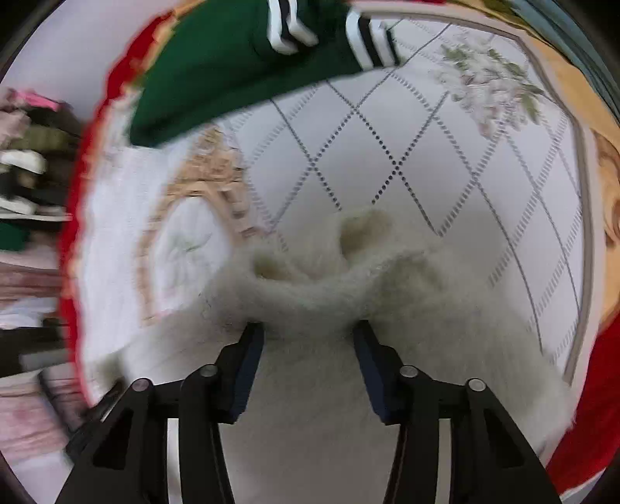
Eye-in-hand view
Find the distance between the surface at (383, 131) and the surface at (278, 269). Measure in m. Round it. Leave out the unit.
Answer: 0.16
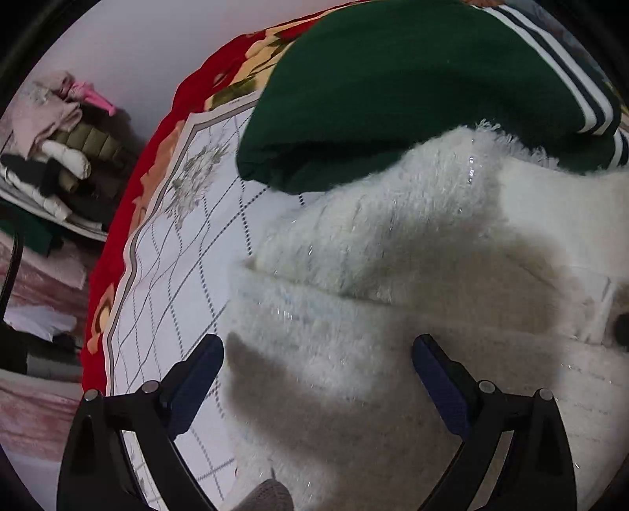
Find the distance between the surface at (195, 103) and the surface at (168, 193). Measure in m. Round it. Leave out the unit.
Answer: 0.28
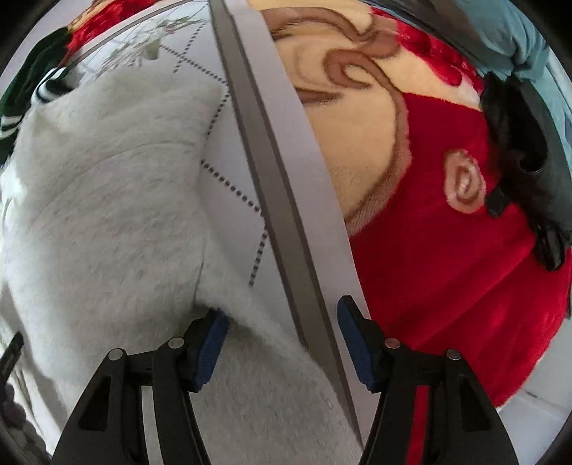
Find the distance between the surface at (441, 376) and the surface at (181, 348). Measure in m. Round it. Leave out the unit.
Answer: 0.09
